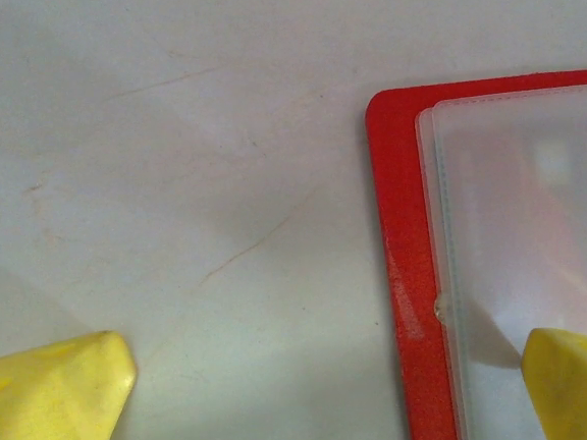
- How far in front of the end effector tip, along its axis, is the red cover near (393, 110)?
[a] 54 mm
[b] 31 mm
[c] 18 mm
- b
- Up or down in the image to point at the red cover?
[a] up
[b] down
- a
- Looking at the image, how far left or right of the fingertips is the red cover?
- 18 mm right.
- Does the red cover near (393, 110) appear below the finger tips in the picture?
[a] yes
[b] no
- b
